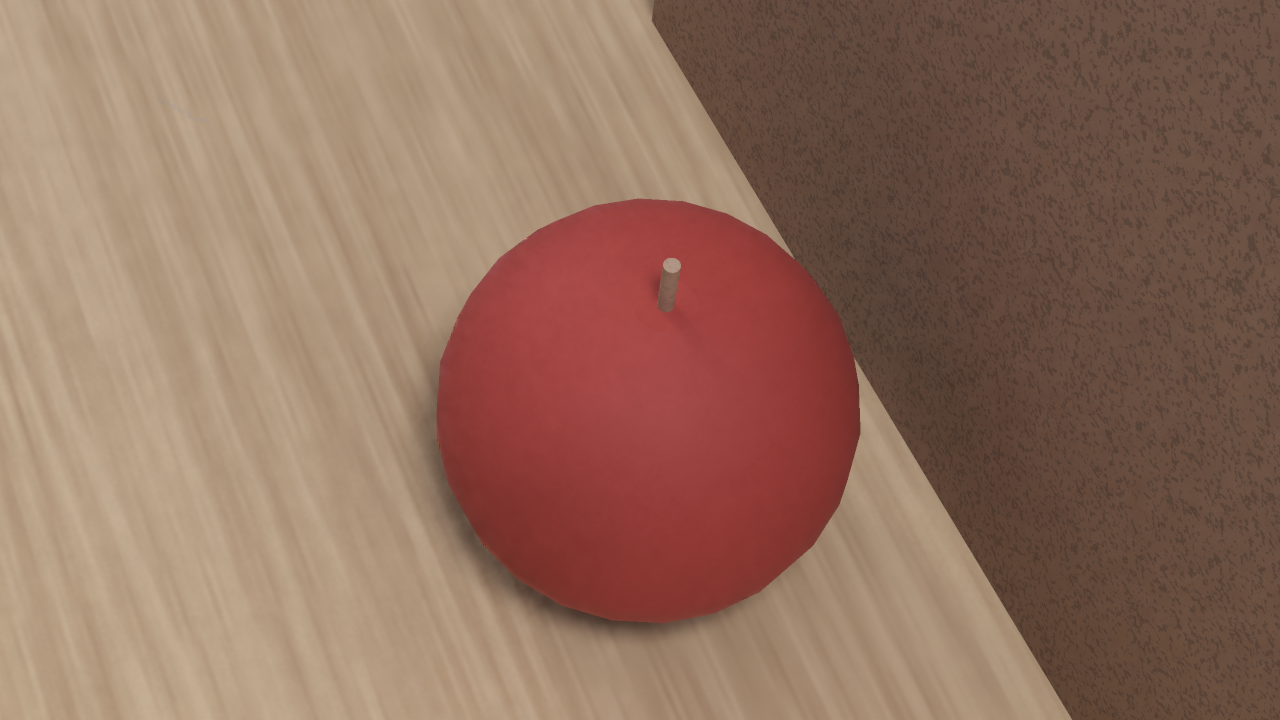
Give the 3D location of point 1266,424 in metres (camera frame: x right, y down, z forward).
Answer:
(0.076, 0.008, 0.285)

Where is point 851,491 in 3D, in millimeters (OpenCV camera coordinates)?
(35, 22, 386)

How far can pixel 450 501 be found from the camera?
0.379 metres

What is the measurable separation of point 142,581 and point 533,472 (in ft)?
0.249

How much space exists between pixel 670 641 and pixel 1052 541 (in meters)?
0.062

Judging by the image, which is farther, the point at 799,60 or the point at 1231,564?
the point at 799,60

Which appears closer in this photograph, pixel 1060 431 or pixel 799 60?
pixel 1060 431

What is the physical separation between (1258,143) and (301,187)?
0.634 feet

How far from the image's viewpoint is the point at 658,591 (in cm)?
33.7

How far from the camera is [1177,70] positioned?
0.906ft

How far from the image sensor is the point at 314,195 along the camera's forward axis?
0.408 meters

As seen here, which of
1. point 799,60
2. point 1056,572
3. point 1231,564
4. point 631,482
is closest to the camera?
point 1231,564

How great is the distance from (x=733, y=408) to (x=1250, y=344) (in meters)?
0.076

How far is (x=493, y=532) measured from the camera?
34.2 centimetres

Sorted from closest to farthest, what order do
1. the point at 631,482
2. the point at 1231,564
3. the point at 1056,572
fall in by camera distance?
the point at 1231,564 → the point at 631,482 → the point at 1056,572

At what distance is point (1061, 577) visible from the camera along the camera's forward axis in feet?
1.158

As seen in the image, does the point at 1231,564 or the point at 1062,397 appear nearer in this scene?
the point at 1231,564

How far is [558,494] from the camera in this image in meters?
0.329

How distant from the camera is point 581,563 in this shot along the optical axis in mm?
335

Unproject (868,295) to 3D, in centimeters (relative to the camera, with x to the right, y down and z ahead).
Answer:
(3.8, -1.1, 38.4)

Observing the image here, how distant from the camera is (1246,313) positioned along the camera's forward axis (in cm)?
28.0

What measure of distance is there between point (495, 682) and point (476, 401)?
52 millimetres

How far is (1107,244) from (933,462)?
8.5cm
